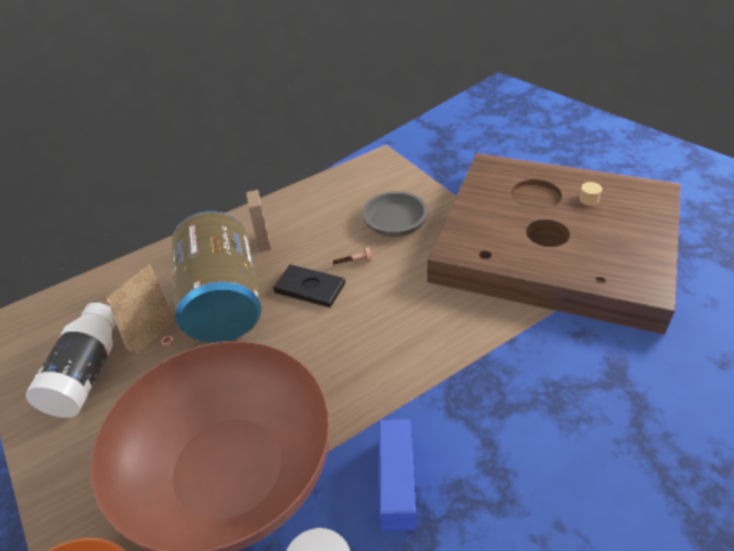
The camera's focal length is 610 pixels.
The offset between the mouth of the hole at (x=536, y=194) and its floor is 0.8 centimeters.
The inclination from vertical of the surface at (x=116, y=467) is 36°.
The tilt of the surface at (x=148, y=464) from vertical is 57°.
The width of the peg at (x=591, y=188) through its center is 1.9 centimeters.
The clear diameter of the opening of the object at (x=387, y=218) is 6.2 centimeters.
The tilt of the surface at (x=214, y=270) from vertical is 81°.
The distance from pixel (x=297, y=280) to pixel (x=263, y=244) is 6.8 centimeters.
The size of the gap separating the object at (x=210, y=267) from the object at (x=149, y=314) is 1.1 centimeters.
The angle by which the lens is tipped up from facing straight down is 46°.
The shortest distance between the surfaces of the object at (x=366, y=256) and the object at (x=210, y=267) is 7.9 centimeters.
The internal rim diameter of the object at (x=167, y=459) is 16.6 centimeters.
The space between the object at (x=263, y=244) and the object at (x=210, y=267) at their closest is 1.3 centimeters.
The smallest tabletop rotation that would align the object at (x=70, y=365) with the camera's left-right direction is 84°.
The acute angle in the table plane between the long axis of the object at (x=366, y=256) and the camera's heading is 79°.
